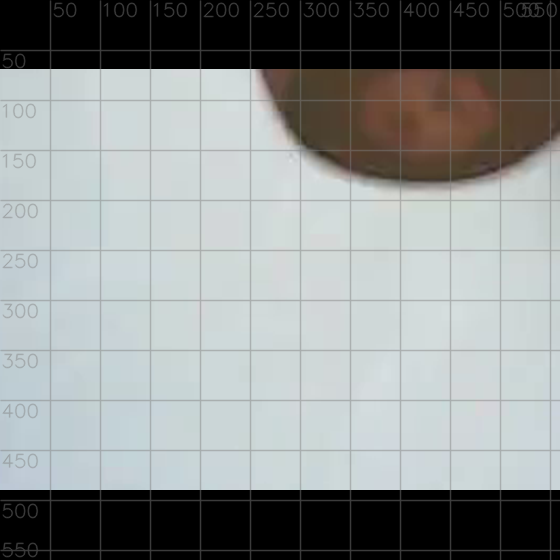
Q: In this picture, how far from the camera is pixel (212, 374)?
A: Approx. 150 mm.
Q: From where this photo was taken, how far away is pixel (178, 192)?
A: Approx. 147 mm.
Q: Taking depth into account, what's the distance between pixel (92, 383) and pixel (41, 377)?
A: Approx. 8 mm.
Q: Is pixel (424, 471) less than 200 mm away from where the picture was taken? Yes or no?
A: Yes.
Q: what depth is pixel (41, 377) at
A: Approx. 146 mm.
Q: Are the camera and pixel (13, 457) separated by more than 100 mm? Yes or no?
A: Yes.
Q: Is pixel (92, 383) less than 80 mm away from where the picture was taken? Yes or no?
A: No.
